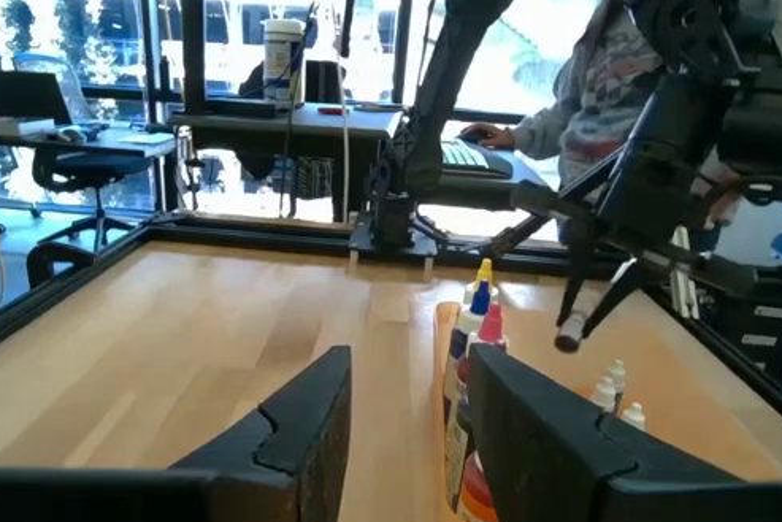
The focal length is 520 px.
- would 10 centimeters of forward travel leave the gripper short of the lid at (x=494, y=313)
Reply YES or NO.
- YES
- Looking at the image, does the lid at (x=494, y=313) sit to the right of the end effector? Reply YES or NO.
- YES
